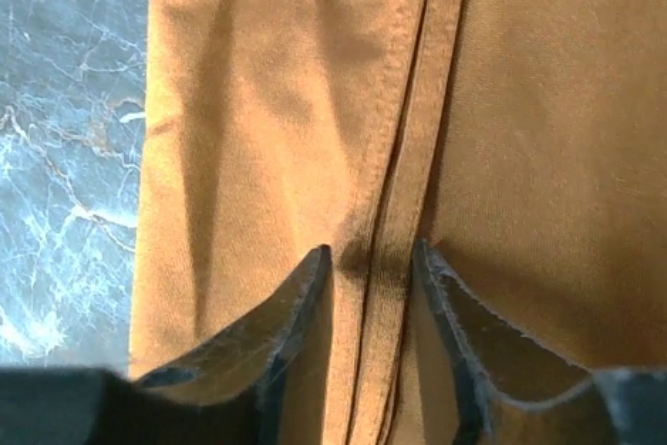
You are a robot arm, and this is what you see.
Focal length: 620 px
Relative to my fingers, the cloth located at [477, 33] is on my right.
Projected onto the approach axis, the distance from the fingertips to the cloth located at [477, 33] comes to 3.6 cm.
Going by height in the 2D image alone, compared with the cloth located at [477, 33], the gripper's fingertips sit lower.
